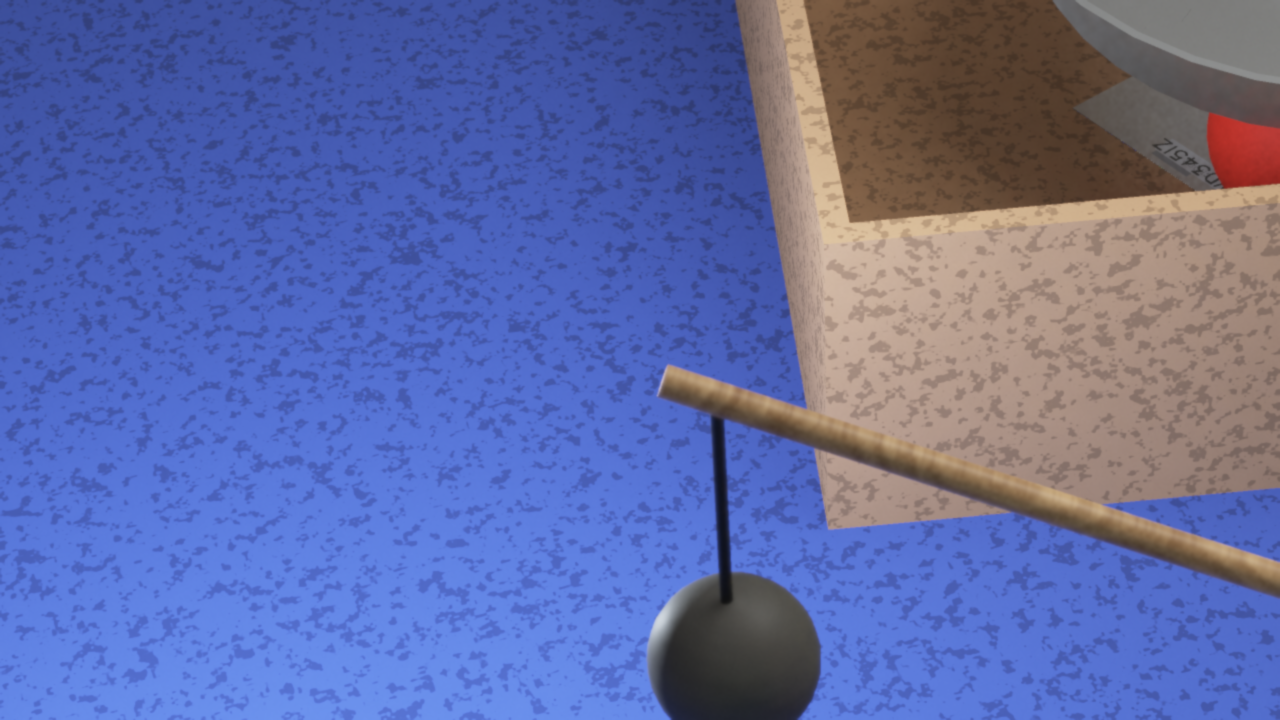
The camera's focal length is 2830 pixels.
What's the distance from my viewpoint to the ball at (734, 652)?
1: 734 mm
2: 444 mm
2
Check whether the distance from the camera to the spot at (1041, 77) is below 600 mm.
1: No
2: Yes
1
Camera-to-spot at (134, 138) range?
1: 1913 mm
2: 1092 mm
2
The spot at (778, 413) is it farther from camera than the spot at (1244, 142)?
1: No
2: Yes
1
Work out how far the spot at (1241, 245) is from the camera's viewpoint.
1: 1343 mm
2: 848 mm
2
Estimate the distance from the camera to the spot at (835, 48).
1: 1106 mm
2: 781 mm
1
camera to the spot at (912, 658) distance pls
1: 541 mm
2: 1407 mm
3: 873 mm
3
